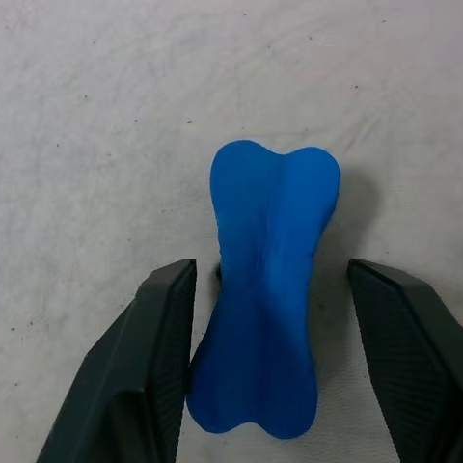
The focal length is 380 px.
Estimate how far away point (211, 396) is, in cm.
8.6
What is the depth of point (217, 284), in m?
0.11
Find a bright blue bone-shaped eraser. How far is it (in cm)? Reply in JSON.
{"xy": [274, 200], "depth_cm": 9.7}
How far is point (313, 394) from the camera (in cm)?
8.3
